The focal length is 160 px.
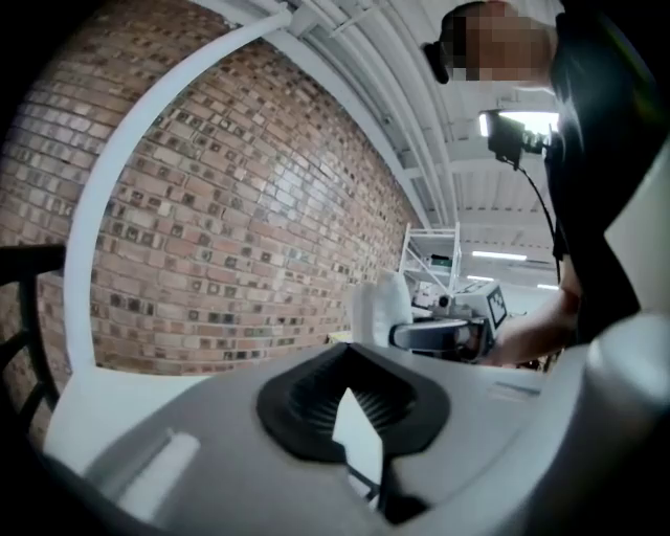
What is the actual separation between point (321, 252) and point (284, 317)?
0.449 meters

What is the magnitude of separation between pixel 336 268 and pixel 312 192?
0.526 meters

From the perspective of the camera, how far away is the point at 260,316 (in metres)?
0.723

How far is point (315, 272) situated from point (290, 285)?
18.6cm

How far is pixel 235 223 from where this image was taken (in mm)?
612

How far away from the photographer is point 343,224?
3.643ft

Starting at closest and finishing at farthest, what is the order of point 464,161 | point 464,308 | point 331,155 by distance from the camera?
point 464,308
point 331,155
point 464,161

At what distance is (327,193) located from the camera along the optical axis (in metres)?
0.968

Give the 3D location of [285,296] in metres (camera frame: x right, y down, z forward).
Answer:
(-0.280, 0.175, 0.823)

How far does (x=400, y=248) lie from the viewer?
1881 millimetres

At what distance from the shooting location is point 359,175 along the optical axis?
1.190 metres

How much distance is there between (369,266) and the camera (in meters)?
1.397

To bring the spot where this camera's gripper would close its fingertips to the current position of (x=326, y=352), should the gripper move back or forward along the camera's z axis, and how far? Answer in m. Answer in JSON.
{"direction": "back", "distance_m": 0.018}

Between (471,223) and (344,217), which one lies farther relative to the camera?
(471,223)

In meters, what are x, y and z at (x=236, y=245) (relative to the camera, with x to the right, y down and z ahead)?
(-0.444, -0.084, 0.625)

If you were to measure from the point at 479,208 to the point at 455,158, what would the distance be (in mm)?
1680

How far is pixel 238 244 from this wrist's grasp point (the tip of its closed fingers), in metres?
0.702

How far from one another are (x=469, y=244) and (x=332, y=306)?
13.748ft

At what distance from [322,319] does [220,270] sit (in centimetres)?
69.9

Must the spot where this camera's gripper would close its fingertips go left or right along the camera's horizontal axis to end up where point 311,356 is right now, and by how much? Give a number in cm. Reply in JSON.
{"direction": "left", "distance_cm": 2.3}

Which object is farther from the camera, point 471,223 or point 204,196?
point 471,223

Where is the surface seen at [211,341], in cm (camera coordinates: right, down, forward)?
(-55.8, 34.6, 55.5)

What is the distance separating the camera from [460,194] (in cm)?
225.2

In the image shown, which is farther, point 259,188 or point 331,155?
point 331,155

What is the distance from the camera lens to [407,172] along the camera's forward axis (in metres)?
1.824

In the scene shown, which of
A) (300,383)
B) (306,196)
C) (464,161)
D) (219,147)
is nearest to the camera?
(300,383)

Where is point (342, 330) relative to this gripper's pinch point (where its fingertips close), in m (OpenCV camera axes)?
(0.040, 0.472, 1.093)
